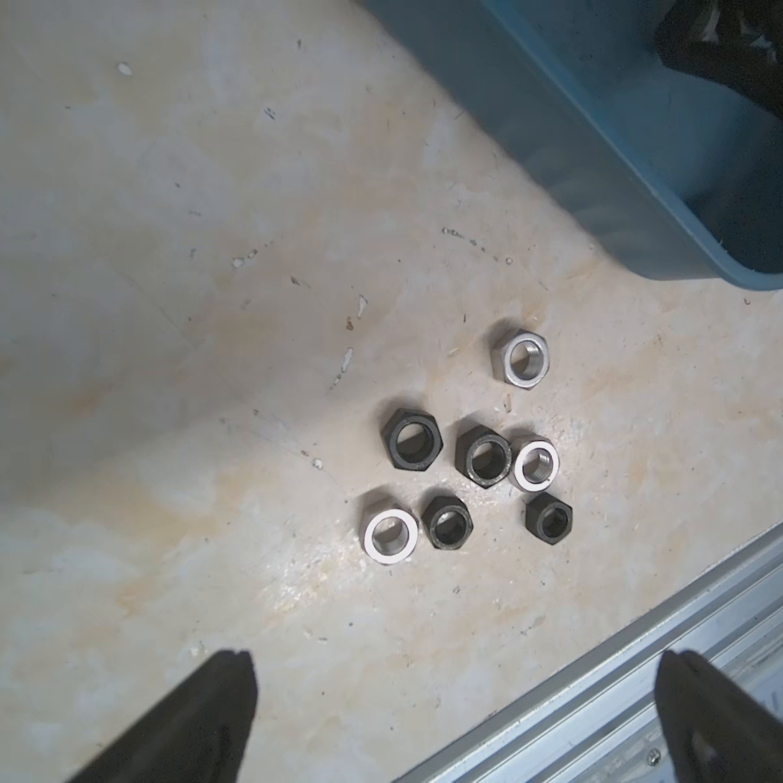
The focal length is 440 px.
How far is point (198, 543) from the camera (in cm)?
17.6
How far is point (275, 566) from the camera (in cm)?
18.6
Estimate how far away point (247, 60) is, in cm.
15.5
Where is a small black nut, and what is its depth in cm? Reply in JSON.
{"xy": [481, 452], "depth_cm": 20.5}
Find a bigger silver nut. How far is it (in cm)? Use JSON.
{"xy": [521, 354], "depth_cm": 20.5}
